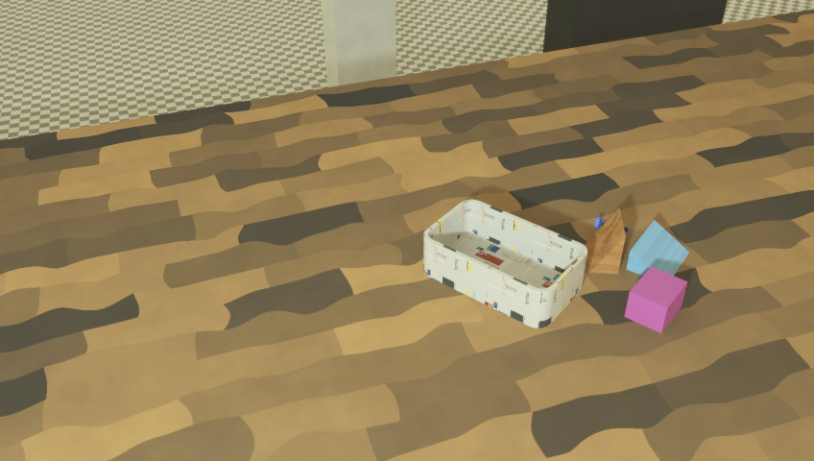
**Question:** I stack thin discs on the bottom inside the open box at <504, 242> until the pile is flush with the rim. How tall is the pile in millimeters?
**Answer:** 44

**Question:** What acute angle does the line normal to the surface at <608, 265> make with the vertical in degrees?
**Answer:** 90

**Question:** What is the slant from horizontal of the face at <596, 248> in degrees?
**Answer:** 59

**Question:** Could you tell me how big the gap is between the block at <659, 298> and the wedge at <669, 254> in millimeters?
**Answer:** 23

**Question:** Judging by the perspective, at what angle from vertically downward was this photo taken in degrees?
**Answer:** 53

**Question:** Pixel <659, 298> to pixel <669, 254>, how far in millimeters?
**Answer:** 114

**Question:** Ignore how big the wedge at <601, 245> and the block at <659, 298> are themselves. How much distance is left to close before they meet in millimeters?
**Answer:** 37

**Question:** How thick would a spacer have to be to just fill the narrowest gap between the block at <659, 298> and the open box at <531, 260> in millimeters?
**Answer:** 55

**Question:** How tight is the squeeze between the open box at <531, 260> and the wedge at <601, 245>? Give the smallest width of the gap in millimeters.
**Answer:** 20

